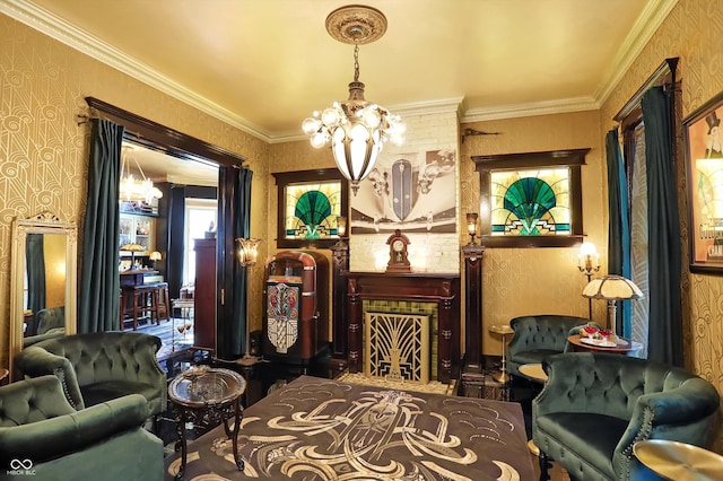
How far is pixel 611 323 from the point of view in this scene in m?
3.77

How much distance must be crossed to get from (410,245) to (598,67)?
274 cm

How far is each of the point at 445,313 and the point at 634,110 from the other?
274 cm

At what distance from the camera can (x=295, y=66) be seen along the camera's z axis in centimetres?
385

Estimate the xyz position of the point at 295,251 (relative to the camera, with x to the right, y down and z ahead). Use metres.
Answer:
(-0.94, 0.15, 5.46)

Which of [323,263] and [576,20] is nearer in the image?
[576,20]

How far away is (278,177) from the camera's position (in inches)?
238

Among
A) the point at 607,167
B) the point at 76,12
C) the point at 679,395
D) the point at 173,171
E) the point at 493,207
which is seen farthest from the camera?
the point at 173,171

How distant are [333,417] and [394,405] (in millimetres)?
618

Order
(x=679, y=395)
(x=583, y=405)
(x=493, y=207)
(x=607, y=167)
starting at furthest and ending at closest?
(x=493, y=207), (x=607, y=167), (x=583, y=405), (x=679, y=395)

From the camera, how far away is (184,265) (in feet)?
29.0

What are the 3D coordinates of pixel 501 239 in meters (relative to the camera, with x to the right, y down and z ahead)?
(1.79, -0.01, 4.92)

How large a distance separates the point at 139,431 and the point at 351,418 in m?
1.74

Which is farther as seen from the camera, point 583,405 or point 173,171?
point 173,171

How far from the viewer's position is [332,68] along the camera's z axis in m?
3.89

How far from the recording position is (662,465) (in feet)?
4.09

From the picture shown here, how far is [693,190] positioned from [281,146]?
5.13 metres

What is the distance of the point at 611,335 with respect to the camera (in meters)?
3.18

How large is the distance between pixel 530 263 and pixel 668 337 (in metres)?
2.32

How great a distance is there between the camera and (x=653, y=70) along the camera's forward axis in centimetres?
303

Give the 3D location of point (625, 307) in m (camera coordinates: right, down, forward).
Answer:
(2.46, 0.63, 3.58)

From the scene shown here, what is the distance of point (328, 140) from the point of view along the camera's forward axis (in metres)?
2.88

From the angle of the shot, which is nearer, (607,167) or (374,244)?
(607,167)
